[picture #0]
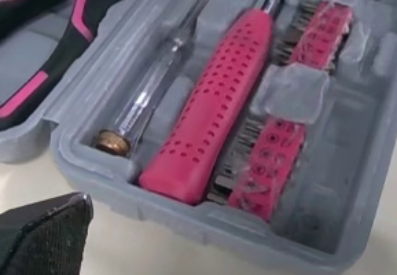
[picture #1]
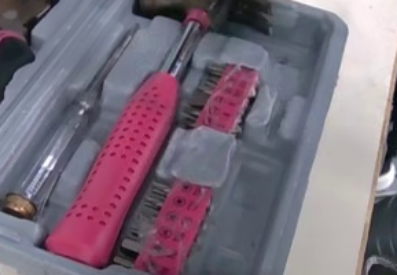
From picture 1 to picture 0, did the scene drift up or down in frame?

Up.

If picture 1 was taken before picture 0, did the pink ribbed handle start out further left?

Yes.

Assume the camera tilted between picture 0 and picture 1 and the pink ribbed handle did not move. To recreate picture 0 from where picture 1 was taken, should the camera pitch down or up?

Down.

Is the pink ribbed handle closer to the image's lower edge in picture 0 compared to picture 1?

No.

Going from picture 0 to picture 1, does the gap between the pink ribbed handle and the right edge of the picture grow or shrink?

Grow.

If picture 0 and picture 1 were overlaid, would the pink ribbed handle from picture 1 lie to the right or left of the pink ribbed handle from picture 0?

Left.

